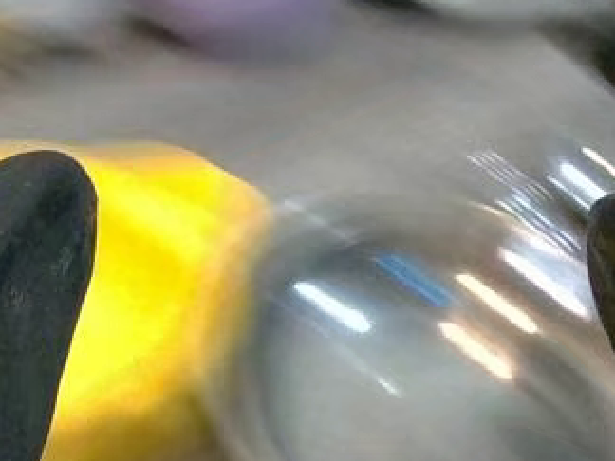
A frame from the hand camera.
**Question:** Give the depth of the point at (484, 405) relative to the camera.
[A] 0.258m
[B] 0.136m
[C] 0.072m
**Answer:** A

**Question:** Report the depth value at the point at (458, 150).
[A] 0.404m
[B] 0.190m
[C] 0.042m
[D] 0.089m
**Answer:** A

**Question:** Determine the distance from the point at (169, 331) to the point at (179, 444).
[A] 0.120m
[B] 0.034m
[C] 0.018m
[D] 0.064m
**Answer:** B

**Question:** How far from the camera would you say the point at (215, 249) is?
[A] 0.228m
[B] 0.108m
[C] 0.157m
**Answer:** A

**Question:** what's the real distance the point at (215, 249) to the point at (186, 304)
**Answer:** 0.022m

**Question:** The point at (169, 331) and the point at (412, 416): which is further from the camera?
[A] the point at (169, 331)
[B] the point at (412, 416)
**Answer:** B

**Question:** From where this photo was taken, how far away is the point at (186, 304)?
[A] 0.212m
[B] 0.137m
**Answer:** A

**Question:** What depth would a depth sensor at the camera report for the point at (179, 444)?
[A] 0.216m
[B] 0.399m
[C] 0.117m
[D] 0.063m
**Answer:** A

